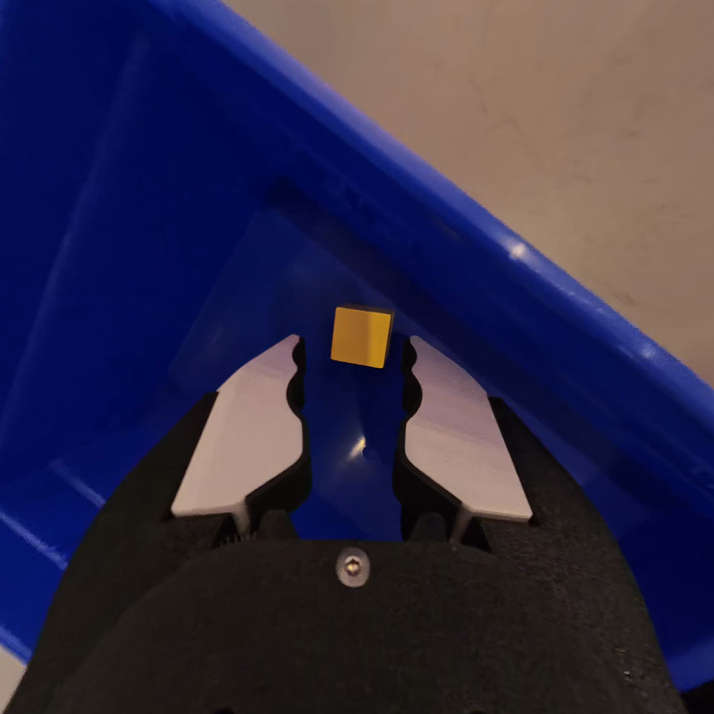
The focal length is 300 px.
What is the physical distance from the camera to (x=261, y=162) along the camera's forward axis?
0.454 feet

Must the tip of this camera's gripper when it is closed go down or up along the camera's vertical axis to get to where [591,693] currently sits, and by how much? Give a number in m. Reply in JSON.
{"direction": "down", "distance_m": 0.050}

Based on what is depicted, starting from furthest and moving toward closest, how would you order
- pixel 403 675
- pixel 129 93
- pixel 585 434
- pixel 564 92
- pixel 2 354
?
1. pixel 585 434
2. pixel 564 92
3. pixel 2 354
4. pixel 129 93
5. pixel 403 675

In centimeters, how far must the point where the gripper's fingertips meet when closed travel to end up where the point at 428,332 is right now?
4.0

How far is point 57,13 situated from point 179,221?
6.4 centimetres

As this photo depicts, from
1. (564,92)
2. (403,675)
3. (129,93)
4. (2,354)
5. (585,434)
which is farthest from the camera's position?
(585,434)

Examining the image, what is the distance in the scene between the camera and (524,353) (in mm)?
113

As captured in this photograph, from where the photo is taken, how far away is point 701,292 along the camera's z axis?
13.1 centimetres

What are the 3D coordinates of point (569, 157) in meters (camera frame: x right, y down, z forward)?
(0.091, -0.086, 0.129)

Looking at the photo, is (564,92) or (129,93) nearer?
(129,93)

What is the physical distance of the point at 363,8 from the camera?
0.426ft

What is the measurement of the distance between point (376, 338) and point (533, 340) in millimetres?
64

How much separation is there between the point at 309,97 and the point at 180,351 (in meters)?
0.17

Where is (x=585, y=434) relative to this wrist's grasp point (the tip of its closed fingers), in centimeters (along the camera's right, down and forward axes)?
(11.7, 4.7, 0.8)

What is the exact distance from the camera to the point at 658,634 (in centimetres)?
12.9

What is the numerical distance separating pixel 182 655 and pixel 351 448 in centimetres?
14.4

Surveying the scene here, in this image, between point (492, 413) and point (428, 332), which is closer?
point (492, 413)

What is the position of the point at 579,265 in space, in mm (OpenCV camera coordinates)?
(102, -42, 138)

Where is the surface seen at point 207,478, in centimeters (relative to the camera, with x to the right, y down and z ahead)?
(-3.4, 2.7, 6.7)

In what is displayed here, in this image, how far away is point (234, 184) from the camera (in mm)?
135

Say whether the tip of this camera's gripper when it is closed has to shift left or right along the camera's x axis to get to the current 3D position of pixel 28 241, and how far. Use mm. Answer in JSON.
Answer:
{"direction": "left", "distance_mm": 95}

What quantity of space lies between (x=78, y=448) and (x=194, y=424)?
15.0 centimetres

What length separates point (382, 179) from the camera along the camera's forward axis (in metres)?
0.06

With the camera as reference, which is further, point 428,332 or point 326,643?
point 428,332

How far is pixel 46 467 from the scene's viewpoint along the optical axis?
0.16m

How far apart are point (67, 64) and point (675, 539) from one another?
278 millimetres

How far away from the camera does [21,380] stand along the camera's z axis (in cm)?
11.5
